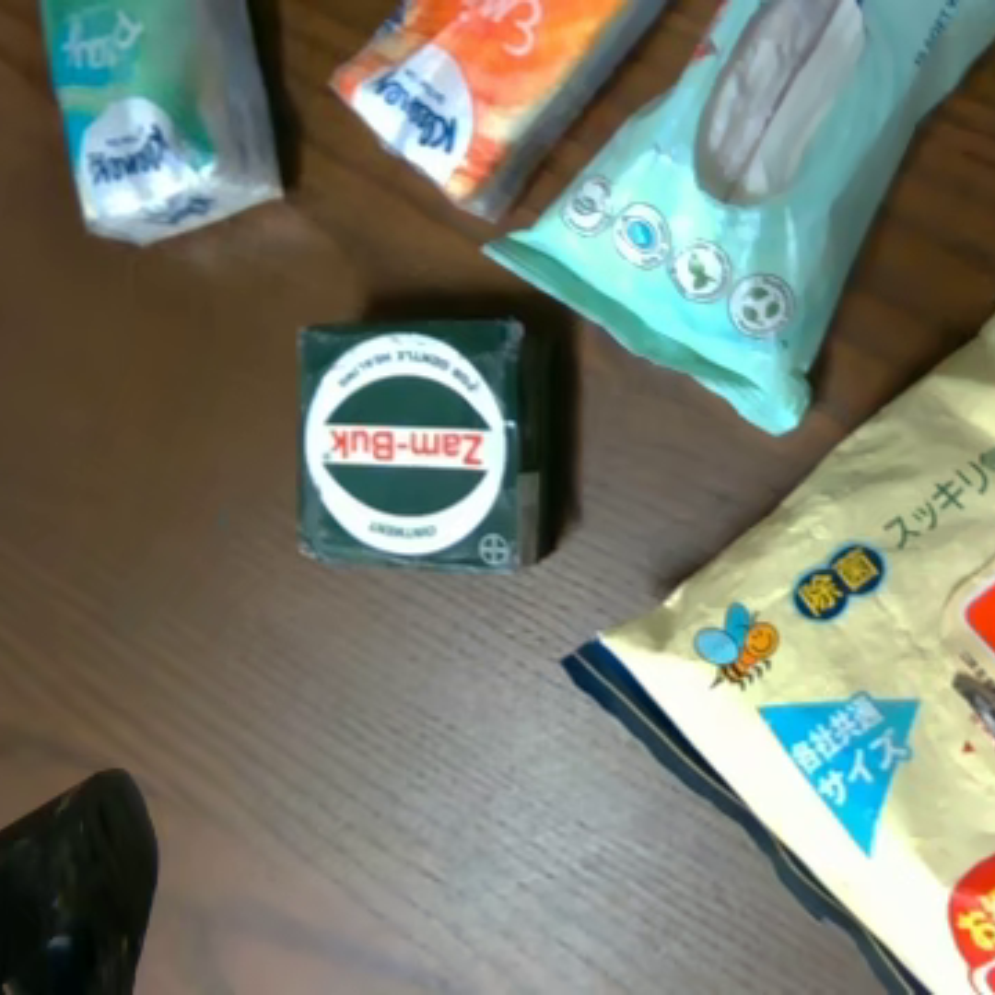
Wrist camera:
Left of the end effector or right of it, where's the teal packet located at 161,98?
left
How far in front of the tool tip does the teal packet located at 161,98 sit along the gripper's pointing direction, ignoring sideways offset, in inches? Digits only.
7.0
